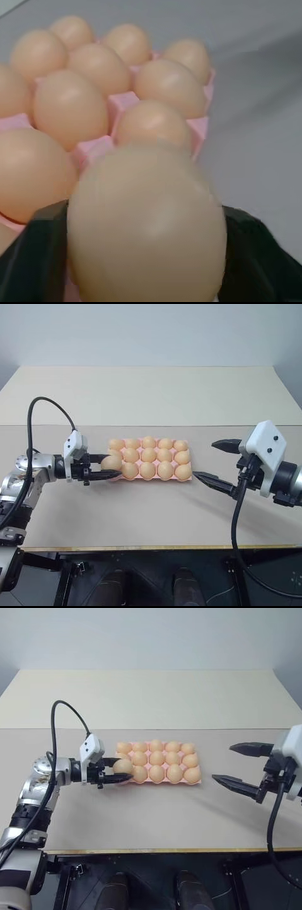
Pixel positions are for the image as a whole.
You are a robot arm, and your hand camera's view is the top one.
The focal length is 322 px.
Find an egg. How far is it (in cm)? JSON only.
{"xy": [146, 238], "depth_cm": 7.1}
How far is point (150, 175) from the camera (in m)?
0.076
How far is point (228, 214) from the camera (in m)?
0.088
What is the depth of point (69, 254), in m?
0.085
